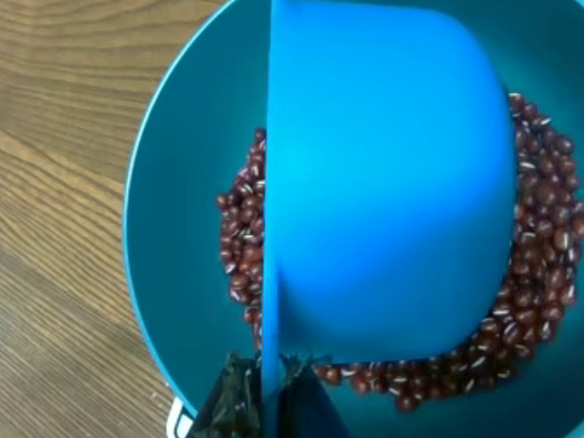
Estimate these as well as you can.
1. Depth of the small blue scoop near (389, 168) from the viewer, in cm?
9.6 cm.
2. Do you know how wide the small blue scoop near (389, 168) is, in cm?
4.5 cm.
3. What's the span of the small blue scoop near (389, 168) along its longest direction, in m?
0.071 m.
